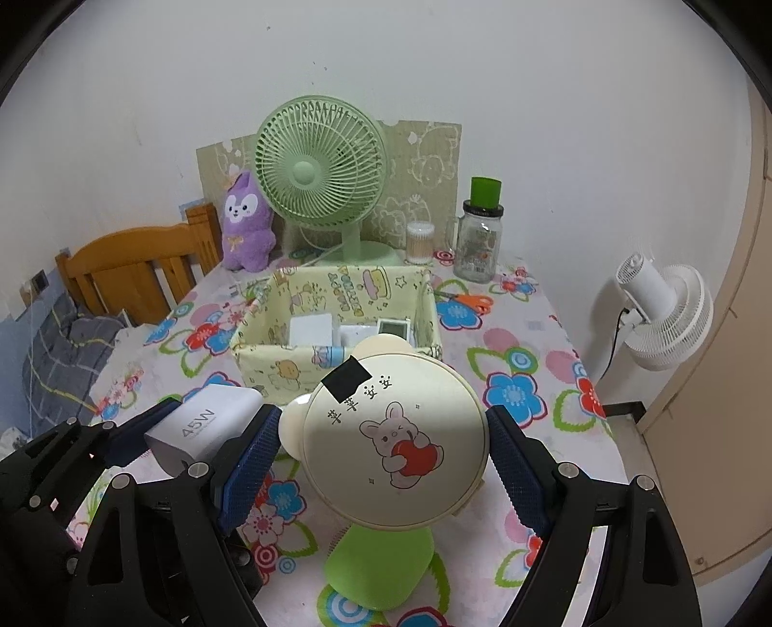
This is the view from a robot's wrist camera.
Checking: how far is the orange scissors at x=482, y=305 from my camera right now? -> about 465 mm
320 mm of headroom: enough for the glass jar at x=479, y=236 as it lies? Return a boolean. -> true
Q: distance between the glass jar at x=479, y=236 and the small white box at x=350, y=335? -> about 273 mm
